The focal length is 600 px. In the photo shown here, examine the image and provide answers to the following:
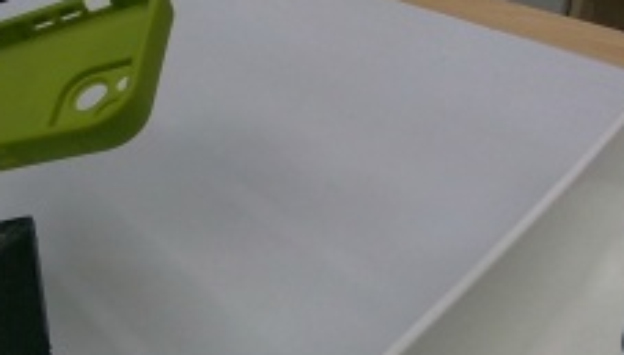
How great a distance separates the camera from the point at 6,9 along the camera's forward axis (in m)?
0.565

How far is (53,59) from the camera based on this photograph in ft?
0.735

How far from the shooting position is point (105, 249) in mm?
299

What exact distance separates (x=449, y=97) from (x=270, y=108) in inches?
4.58

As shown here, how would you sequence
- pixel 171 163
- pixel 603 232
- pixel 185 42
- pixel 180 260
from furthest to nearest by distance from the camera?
pixel 185 42 > pixel 171 163 > pixel 180 260 > pixel 603 232

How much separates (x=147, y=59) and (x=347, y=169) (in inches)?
6.60

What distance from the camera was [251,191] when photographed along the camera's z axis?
0.330 meters

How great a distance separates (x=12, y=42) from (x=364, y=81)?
0.238 meters

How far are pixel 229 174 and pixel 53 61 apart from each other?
5.40 inches

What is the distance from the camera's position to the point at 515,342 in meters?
0.214

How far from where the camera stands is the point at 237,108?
400 mm

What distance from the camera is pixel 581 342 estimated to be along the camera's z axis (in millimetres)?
243

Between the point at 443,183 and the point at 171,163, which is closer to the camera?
the point at 443,183

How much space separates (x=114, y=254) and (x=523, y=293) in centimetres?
19.6

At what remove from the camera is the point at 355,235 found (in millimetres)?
298

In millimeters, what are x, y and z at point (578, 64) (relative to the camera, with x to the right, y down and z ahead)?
(180, -76, 418)

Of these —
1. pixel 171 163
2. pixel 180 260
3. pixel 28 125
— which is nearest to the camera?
pixel 28 125

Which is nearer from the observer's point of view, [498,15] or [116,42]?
[116,42]

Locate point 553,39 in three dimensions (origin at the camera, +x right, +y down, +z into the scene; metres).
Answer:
(0.191, -0.109, 0.489)

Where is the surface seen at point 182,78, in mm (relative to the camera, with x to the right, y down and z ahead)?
(-95, -72, 436)

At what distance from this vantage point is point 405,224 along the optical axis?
11.95 inches

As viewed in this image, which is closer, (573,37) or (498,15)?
(573,37)

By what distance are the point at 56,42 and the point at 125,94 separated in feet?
0.226
